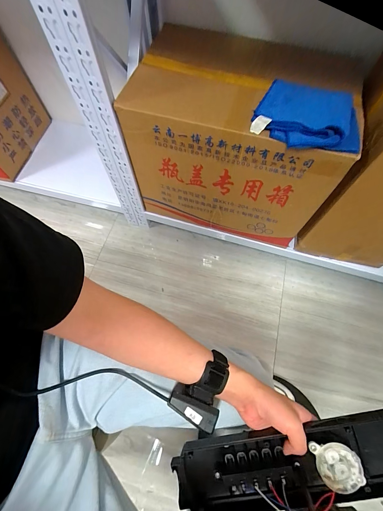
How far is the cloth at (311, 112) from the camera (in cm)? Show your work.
Opposite edges: (253, 113), (359, 134)
Real span ≈ 23.9 cm
Apparent span = √((359 - 253)² + (134 - 113)²) = 108 px
Focal length ≈ 240 px
Distance = focal length × real span / apparent span = 240 × 23.9 / 108 = 53.1 cm
